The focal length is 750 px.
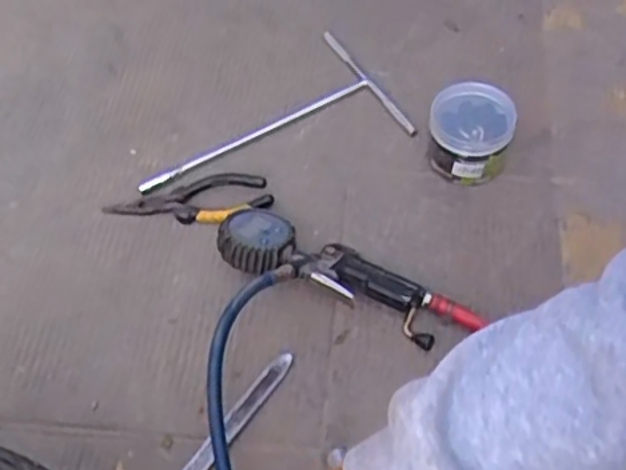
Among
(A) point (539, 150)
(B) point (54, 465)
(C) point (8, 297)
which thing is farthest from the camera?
(A) point (539, 150)

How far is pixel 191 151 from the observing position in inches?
32.43

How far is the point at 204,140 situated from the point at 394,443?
56.3 centimetres

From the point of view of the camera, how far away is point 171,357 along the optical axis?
0.684 meters

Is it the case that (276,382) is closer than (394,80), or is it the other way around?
(276,382)

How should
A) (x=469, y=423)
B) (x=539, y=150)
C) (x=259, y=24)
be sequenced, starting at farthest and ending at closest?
(x=259, y=24) > (x=539, y=150) > (x=469, y=423)

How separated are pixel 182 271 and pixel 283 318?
4.53 inches

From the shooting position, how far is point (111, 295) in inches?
28.39

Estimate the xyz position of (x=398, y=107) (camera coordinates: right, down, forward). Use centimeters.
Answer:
(9.6, -14.3, 83.3)

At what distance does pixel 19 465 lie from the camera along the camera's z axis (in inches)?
17.53

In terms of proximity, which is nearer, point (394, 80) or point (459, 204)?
point (459, 204)

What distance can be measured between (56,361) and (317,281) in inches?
9.76

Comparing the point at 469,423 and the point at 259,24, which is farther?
the point at 259,24

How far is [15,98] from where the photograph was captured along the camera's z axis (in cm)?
86.3

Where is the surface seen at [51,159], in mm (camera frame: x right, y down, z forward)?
(-285, -82, 815)

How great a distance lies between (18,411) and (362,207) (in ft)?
1.226

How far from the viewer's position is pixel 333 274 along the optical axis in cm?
68.4

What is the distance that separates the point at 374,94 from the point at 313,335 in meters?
0.306

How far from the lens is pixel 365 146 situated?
805mm

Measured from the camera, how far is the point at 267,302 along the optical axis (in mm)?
688

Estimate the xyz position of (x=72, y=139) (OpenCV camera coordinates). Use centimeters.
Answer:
(-26.6, -10.6, 82.9)

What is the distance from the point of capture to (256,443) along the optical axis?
25.01 inches

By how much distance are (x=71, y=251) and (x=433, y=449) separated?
0.531m
